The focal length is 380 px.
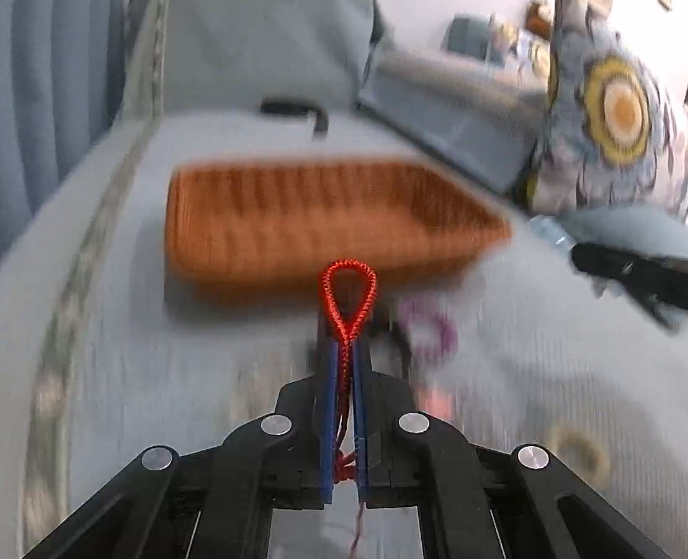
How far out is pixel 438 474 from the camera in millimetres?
66

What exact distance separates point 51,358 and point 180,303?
11.8 cm

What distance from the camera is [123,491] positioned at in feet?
0.187

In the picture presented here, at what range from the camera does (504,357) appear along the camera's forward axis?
27.7 cm

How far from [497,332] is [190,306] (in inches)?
9.91

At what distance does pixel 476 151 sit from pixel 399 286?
48.0 centimetres

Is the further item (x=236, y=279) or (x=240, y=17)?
(x=240, y=17)

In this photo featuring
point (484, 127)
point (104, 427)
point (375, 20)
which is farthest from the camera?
point (375, 20)

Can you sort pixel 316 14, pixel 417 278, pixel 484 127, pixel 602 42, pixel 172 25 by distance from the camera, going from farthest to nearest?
pixel 316 14 > pixel 172 25 > pixel 484 127 > pixel 602 42 > pixel 417 278

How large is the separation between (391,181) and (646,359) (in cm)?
35.3

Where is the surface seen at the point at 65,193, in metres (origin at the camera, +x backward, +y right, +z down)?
(-0.462, -0.430, -0.125)

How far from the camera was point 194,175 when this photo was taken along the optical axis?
0.351m

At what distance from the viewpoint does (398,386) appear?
0.325 feet

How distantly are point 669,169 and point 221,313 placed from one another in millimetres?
785

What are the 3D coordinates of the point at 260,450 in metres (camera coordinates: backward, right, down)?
(-0.074, -0.018, 0.036)

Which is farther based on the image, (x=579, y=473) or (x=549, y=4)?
(x=549, y=4)

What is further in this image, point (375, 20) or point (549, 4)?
point (549, 4)

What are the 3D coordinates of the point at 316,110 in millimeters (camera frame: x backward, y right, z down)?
(-1024, -80, -485)

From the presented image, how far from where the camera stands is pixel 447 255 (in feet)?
0.939

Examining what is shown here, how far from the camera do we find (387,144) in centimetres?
81.5

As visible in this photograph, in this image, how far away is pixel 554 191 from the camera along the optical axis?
0.510 metres

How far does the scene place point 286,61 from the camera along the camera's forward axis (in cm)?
101.2

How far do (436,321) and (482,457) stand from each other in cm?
22.7
